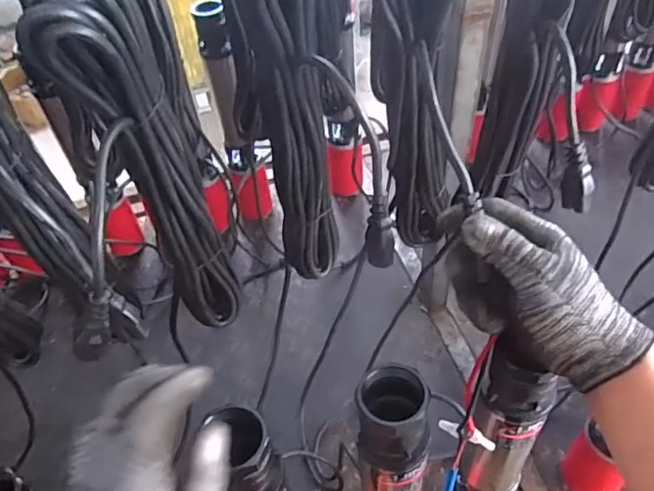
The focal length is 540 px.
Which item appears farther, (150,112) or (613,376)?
(150,112)

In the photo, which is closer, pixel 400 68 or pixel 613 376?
pixel 613 376

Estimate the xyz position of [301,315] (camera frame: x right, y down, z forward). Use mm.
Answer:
(-48, 135, 999)

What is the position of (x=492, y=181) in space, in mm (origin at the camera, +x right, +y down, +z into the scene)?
(181, -68, 603)

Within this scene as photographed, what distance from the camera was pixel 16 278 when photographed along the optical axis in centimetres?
112.8

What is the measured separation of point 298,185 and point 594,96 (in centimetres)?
104.0

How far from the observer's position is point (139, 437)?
0.309 m

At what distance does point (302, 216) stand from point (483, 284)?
0.202 m

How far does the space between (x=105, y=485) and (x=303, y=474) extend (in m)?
0.541

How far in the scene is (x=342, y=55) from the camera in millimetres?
809

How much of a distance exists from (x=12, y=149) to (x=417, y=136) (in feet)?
1.083

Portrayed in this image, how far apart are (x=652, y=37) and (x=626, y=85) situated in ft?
0.322

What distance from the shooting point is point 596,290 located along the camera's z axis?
0.358 metres

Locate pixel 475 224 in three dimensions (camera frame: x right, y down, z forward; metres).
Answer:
(0.103, -0.013, 0.378)

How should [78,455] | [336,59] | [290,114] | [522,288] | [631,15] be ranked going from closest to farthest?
[78,455], [522,288], [290,114], [336,59], [631,15]

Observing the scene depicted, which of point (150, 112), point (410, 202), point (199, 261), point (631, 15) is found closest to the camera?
point (150, 112)

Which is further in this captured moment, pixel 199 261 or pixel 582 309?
pixel 199 261

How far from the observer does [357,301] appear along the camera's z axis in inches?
38.15

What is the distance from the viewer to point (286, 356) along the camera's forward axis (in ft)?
3.192

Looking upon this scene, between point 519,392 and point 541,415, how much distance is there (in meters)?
0.028

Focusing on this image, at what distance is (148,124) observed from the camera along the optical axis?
41.6 cm

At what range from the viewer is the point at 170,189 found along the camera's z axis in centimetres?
46.3

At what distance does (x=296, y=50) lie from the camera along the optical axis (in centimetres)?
41.0
